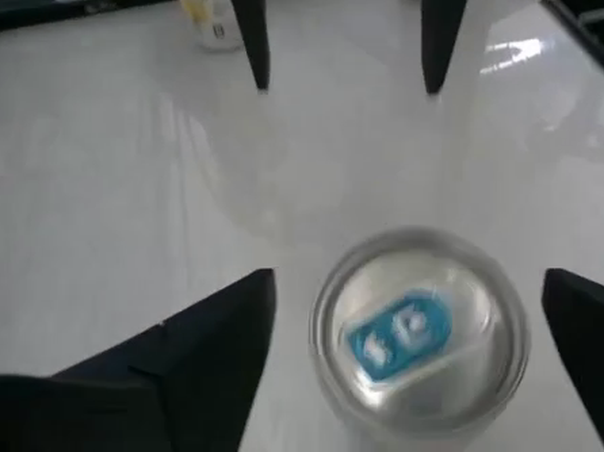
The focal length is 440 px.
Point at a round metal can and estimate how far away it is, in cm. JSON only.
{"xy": [421, 268], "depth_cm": 27.1}
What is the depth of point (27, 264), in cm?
27.5
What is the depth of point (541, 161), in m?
0.326
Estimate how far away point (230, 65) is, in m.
0.394
